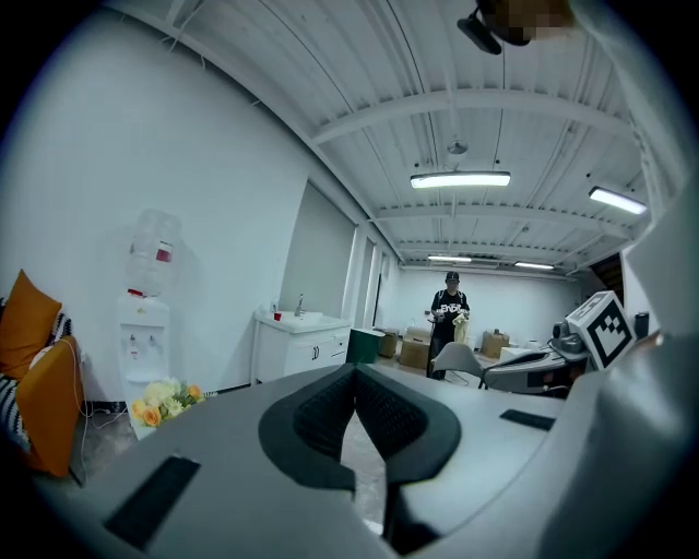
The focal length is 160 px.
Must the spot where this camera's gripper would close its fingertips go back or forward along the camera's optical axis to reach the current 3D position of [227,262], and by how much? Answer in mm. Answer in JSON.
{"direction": "forward", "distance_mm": 1016}

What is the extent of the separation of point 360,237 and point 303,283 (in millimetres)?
1657

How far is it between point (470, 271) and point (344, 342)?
4.48m

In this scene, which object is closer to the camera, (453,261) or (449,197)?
(449,197)

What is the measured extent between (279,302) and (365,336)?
121.9cm

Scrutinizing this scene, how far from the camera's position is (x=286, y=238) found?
163.0cm

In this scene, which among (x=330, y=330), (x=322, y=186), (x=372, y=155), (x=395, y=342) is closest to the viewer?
(x=330, y=330)

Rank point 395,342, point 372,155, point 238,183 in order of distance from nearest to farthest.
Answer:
point 238,183 → point 372,155 → point 395,342

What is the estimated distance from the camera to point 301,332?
1241 millimetres

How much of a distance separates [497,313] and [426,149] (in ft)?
16.01

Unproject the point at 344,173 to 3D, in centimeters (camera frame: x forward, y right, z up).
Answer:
(207.6, -9.8, 151.3)

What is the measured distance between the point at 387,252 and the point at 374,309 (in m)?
1.61

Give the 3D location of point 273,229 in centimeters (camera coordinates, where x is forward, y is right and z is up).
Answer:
(147.9, -75.6, 49.5)

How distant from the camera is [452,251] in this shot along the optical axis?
3.94m

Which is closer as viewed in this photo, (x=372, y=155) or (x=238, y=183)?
(x=238, y=183)

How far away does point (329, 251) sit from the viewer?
2.46m

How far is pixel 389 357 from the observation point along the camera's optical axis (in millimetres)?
3070

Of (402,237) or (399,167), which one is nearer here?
(399,167)

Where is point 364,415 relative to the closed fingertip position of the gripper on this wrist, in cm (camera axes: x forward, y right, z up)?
(-2.3, 0.0, -3.1)

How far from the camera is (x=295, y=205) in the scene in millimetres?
1687

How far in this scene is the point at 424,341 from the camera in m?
2.93

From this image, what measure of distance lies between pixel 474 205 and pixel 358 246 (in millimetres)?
2202

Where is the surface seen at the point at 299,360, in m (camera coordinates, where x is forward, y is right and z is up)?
(1.231, -0.419, -0.650)

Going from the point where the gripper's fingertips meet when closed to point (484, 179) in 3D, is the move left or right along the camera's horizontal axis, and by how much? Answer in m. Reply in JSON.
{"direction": "right", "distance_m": 1.463}

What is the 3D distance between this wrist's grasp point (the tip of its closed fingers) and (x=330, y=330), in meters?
1.55

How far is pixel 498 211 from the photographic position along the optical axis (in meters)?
2.07

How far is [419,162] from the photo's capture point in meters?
1.78
